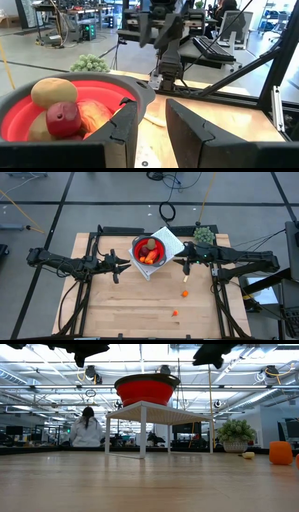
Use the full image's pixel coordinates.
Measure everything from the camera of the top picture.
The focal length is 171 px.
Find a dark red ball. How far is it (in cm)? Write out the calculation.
Location: (62, 120)
Opposite edges: (59, 102), (66, 136)
Size in pixels = √((66 - 59)² + (136 - 102)²) = 35 px
Physical size ≈ 4.3 cm
Depth = focal length · physical size / size in pixels = 171 · 4.3 / 35 = 21.0 cm
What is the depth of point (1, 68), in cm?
289.5
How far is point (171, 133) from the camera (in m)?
0.092
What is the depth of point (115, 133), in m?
0.064
